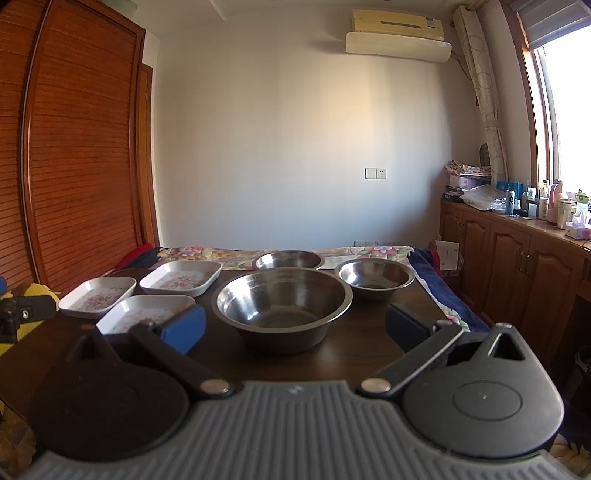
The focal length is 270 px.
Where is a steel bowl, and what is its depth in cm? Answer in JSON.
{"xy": [282, 310], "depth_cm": 39.6}
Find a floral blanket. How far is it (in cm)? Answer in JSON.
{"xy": [231, 259], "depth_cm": 148.2}
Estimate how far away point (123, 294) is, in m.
0.455
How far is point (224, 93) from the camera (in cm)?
203.2
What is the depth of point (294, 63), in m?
1.930
